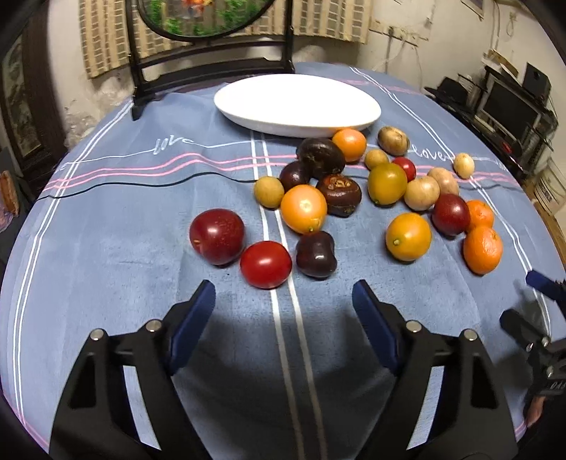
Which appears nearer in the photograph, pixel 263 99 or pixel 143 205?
pixel 143 205

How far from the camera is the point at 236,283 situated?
0.463 ft

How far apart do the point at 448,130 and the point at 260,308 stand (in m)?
0.468

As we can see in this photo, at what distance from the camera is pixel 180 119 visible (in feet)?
0.967

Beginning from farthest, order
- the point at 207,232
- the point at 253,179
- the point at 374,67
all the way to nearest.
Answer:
the point at 374,67, the point at 253,179, the point at 207,232

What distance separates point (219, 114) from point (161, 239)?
0.229 metres

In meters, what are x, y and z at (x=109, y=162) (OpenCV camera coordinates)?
(-0.245, -0.088, 0.225)

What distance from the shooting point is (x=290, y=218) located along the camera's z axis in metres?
0.158

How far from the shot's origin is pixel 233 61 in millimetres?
368

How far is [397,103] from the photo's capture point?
0.363m

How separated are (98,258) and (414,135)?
44.8 cm

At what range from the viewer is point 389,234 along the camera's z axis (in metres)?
0.149

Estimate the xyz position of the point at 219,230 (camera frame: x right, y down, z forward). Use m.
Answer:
(-0.040, 0.004, 0.134)

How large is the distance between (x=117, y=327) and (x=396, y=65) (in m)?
1.465

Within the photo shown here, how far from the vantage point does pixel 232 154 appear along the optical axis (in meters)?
0.234

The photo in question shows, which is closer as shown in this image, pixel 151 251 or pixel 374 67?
pixel 151 251

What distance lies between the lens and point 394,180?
176mm

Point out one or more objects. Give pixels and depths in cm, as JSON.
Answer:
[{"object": "white dish", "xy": [248, 106], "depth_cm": 31.0}, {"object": "tablecloth", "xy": [124, 255], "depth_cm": 14.5}, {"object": "red tomato", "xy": [266, 264], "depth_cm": 12.9}]
